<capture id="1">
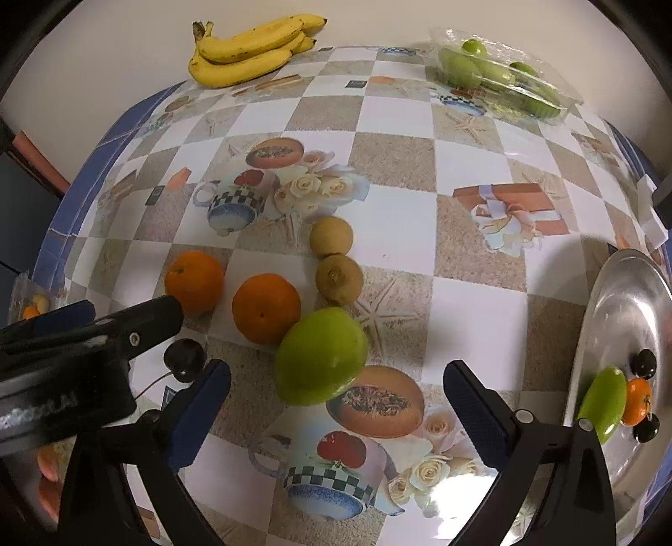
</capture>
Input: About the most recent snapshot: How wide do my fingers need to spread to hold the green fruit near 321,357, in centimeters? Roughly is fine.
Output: Roughly 4 centimetres
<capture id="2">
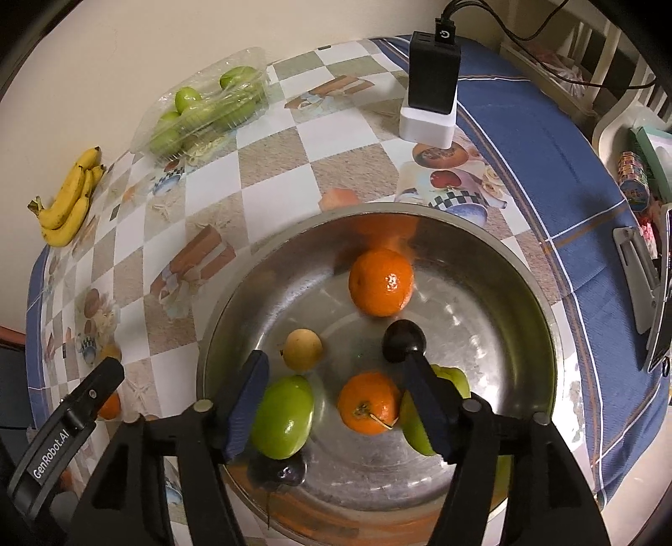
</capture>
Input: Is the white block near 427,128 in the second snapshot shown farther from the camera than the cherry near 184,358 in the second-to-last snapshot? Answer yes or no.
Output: Yes
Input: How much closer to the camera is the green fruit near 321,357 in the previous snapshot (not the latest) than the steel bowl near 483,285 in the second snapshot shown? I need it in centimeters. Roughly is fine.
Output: 4 centimetres
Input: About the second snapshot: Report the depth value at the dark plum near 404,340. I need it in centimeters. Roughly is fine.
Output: Roughly 14 centimetres
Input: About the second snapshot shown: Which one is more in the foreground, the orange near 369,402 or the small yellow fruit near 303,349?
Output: The orange
